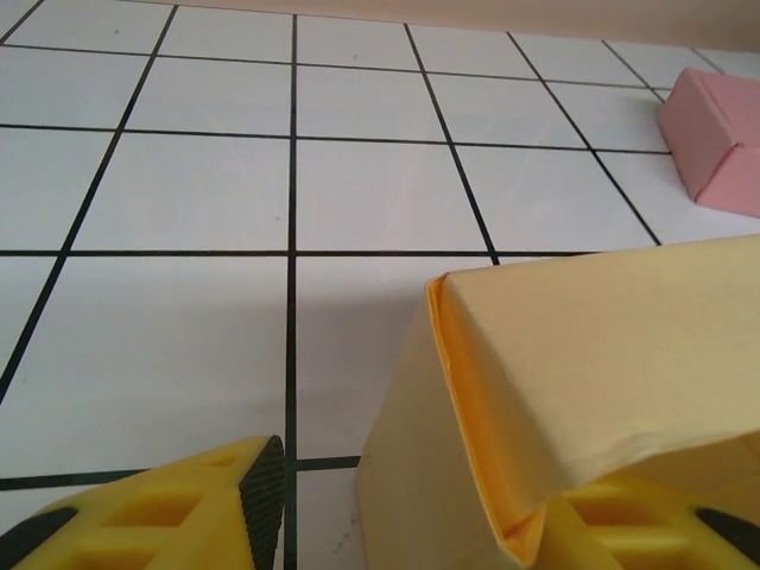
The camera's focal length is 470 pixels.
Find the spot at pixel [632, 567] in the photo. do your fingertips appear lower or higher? higher
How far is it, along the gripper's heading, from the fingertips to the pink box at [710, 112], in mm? around 238 millimetres
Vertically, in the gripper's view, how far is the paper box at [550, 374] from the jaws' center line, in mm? 31 millimetres up
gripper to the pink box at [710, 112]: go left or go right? right
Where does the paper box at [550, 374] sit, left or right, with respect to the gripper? right
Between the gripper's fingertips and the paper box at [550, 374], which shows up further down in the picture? the gripper's fingertips
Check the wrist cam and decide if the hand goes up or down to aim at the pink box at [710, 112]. up
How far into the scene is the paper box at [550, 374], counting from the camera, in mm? around 68 millimetres
